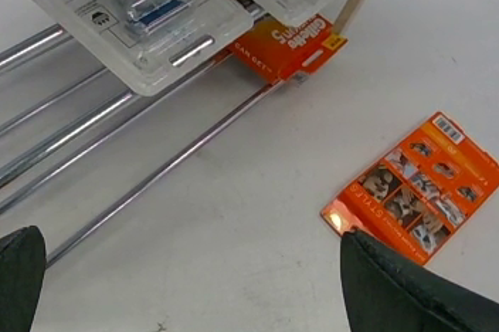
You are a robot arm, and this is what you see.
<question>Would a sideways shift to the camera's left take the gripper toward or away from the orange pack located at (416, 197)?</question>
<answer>away from</answer>
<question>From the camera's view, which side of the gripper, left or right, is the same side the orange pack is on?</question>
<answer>right</answer>
